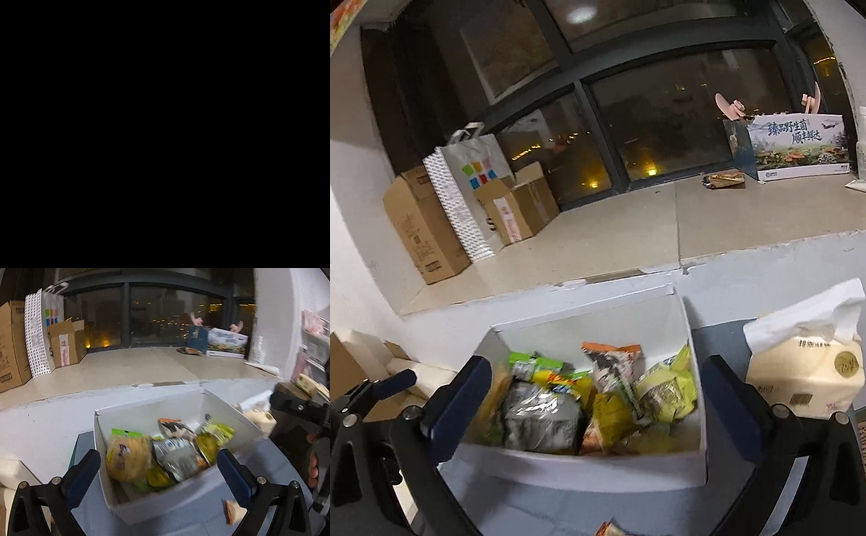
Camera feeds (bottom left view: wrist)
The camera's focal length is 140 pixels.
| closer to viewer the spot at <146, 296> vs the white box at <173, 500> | the white box at <173, 500> |
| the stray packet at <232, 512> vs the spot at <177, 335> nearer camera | the stray packet at <232, 512> |
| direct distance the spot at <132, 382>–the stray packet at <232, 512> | 384 mm |
